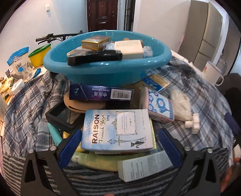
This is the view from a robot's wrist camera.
Measured from the camera, the teal plastic basin at (105, 68) is 10.6 cm away.
Measured point to point, the spot at pixel (93, 79) and the teal plastic basin at (105, 68) are 5.7 cm apart.
From the spot at pixel (131, 100) to the spot at pixel (74, 30) it is 245.3 cm.
Measured from the camera, the farther of the spot at pixel (55, 133) and the spot at pixel (74, 30) is the spot at pixel (74, 30).
The spot at pixel (67, 170) and the spot at pixel (55, 133) are 6.8 cm apart.
The depth gap between the spot at pixel (82, 60) and the farther spot at pixel (93, 79) is 6.1 cm.
Taking depth into account, the spot at pixel (144, 61) and the spot at pixel (82, 60) are 8.3 cm apart.
